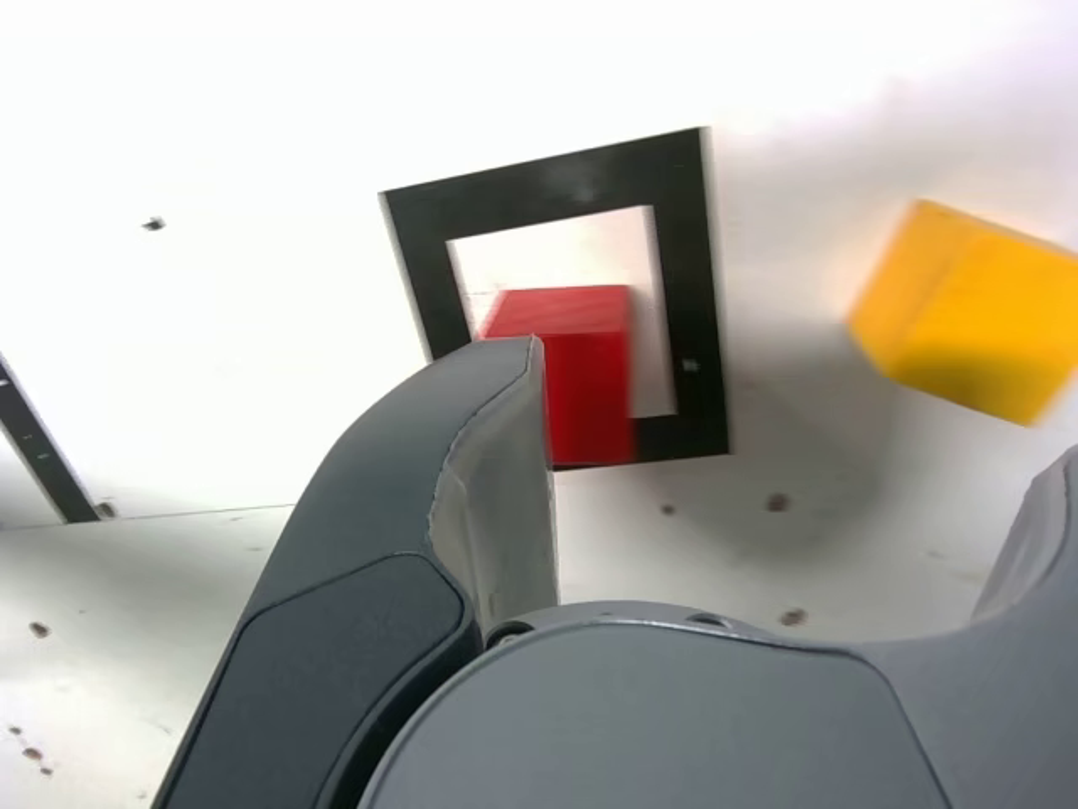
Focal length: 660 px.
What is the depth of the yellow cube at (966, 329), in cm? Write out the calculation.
Actual size ~ 4.1 cm
Edges: (943, 396), (1003, 228)
Size in pixels = sqrt((1003 - 943)**2 + (396 - 228)**2) = 178 px
Depth = focal length * actual size / size in pixels = 660 * 4.1 / 178 = 15.2 cm
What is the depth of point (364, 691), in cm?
6.2
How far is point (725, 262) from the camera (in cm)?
19.7
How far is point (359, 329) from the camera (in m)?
0.225
